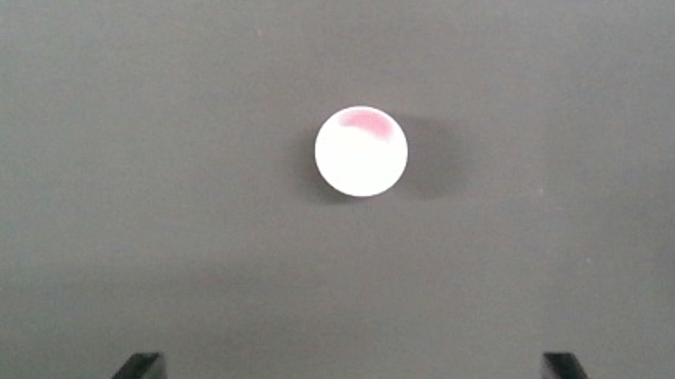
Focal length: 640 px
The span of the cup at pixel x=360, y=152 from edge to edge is 8.3 cm.
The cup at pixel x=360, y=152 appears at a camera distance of 57.0 cm.
